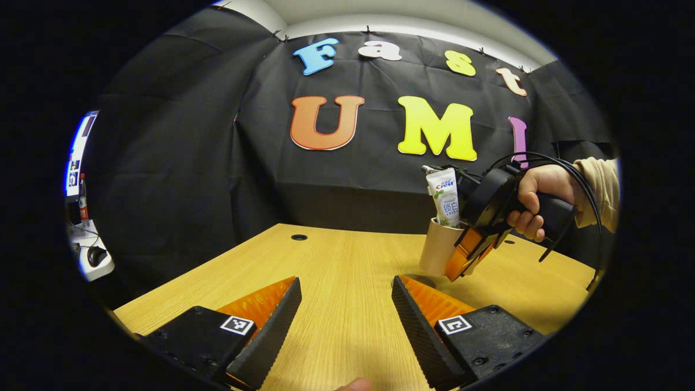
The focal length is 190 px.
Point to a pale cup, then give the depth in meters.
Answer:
(436, 253), 0.254 meters

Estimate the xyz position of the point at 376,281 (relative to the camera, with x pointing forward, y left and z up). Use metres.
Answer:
(0.314, -0.054, -0.183)

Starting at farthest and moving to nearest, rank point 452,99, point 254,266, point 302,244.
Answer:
point 452,99, point 302,244, point 254,266

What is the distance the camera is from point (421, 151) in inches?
25.79

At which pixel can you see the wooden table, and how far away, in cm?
(340, 264), 37.8 cm

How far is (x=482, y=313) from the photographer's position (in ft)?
0.199

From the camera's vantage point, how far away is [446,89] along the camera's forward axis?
638mm

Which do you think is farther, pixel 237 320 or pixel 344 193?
pixel 344 193

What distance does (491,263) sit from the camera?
36.4 cm

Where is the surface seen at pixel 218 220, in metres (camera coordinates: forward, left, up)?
(0.545, 0.459, -0.095)

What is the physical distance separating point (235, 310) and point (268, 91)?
0.833 meters

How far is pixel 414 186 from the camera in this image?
25.67 inches

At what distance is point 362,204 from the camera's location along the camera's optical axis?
2.182ft

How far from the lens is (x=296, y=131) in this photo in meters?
0.654

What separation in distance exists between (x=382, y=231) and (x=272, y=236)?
39.3 cm

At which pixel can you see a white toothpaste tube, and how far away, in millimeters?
(448,194), 241 millimeters

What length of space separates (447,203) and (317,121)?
1.954 feet

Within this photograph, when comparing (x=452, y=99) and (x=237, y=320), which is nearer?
(x=237, y=320)

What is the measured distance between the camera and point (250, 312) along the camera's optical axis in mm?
80

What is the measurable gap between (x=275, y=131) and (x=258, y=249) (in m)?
0.483

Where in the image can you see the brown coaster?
[415,277]
